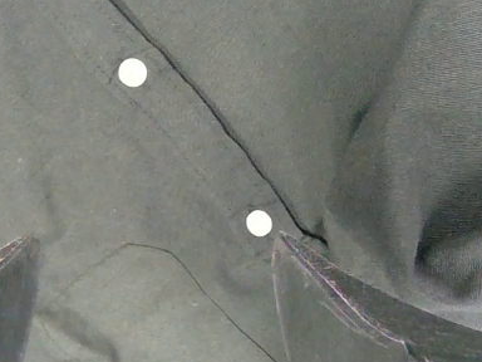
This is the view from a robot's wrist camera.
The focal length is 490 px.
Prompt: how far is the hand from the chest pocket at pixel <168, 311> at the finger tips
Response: 12.3 centimetres

